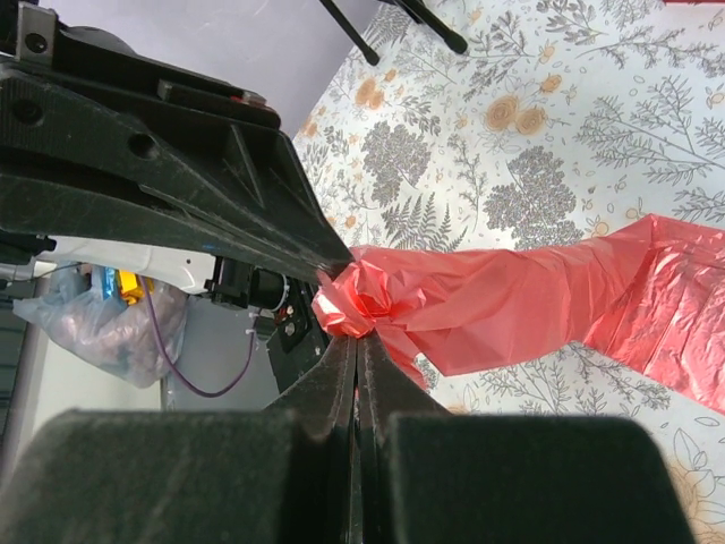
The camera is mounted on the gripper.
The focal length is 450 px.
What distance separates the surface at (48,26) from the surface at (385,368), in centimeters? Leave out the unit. 15.4
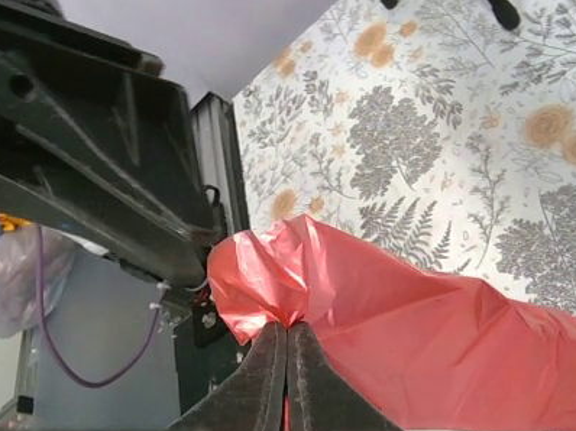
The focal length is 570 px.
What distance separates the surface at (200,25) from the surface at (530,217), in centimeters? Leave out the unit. 55.8
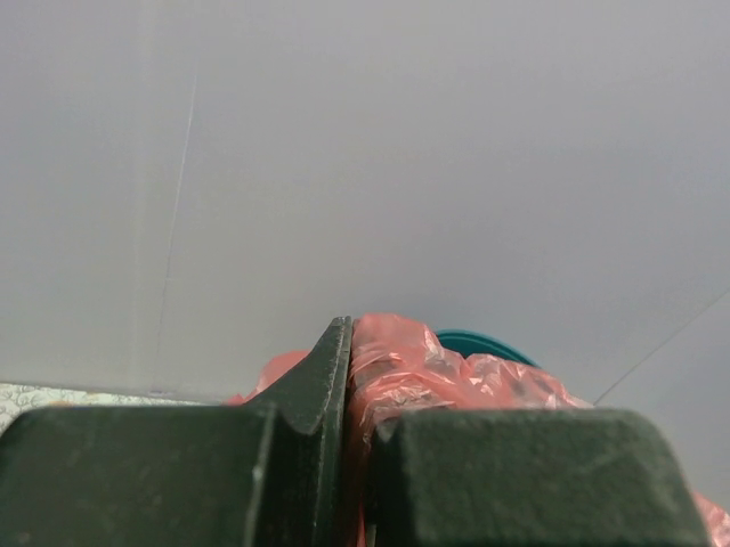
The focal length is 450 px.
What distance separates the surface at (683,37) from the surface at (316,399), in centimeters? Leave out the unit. 54.4
